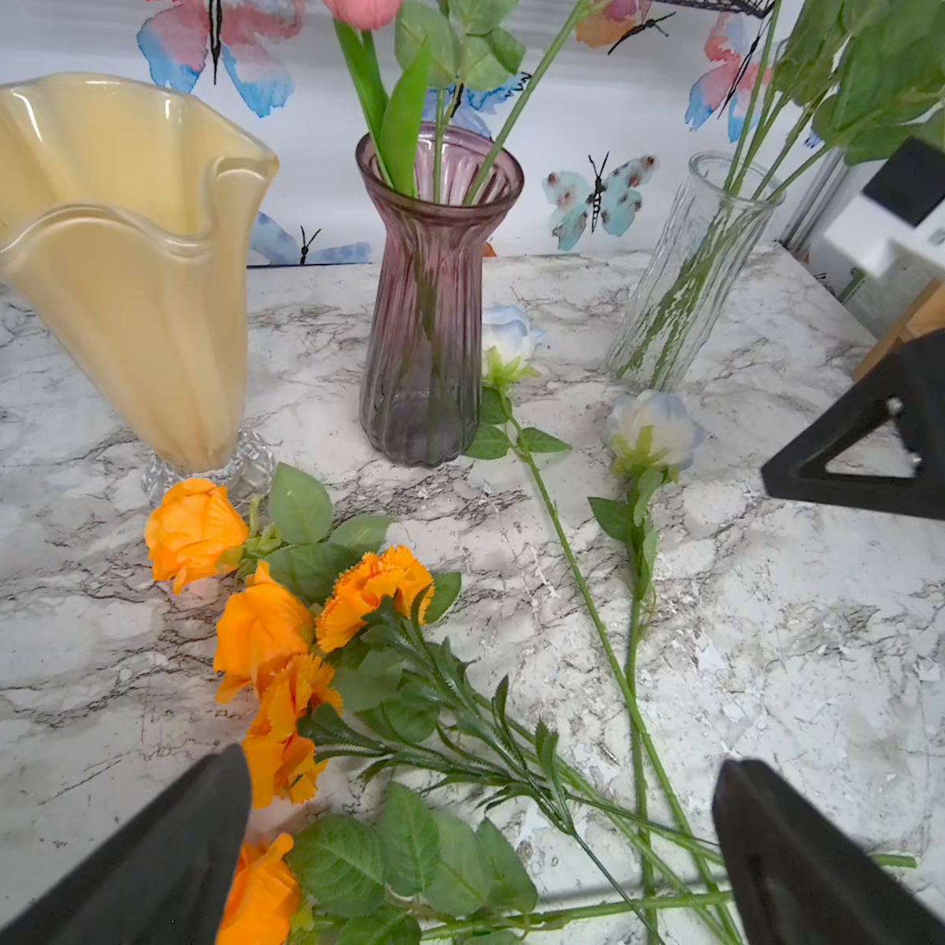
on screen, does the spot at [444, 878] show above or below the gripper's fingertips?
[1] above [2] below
2
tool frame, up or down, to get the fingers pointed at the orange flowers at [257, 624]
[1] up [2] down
2
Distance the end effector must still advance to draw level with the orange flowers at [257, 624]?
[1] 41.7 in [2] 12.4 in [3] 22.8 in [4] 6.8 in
4
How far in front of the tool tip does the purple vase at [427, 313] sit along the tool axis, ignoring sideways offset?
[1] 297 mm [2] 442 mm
1
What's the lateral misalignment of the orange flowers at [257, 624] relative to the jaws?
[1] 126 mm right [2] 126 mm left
2
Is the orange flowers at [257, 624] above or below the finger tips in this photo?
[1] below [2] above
2
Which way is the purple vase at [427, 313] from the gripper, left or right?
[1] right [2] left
2
